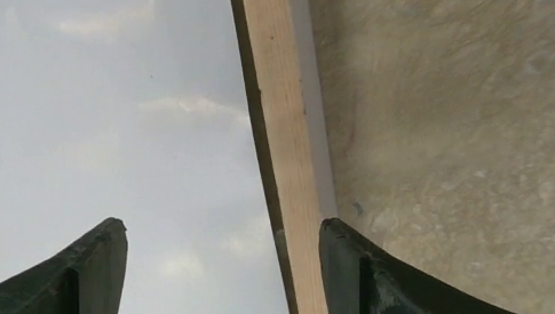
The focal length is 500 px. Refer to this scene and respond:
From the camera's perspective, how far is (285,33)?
0.508 ft

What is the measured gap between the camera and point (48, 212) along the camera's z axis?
248mm

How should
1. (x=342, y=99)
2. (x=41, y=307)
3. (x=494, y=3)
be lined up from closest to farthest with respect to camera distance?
(x=41, y=307)
(x=494, y=3)
(x=342, y=99)

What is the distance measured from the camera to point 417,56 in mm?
168

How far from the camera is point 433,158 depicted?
0.582 ft

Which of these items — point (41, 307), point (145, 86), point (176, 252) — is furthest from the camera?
point (176, 252)

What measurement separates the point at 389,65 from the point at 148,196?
120mm

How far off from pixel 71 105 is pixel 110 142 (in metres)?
0.025

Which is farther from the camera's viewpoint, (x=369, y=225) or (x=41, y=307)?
(x=369, y=225)

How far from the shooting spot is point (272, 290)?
0.219 m

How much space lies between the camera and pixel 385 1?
0.165m

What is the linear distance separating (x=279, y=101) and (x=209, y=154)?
0.054 m

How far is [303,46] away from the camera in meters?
0.163

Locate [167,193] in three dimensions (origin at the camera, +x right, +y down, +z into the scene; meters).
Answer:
(-0.050, 0.016, 0.219)

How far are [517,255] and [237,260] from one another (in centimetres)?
10.9

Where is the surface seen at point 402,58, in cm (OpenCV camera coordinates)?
(4.0, -3.2, 16.9)

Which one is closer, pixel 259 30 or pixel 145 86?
pixel 259 30

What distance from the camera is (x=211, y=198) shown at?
0.697 feet

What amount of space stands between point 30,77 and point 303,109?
5.47 inches

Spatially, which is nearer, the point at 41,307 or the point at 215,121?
the point at 41,307

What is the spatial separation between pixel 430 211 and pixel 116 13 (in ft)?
0.470

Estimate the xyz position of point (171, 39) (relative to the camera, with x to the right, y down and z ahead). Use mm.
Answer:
(-42, -46, 193)

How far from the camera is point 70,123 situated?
22.3cm
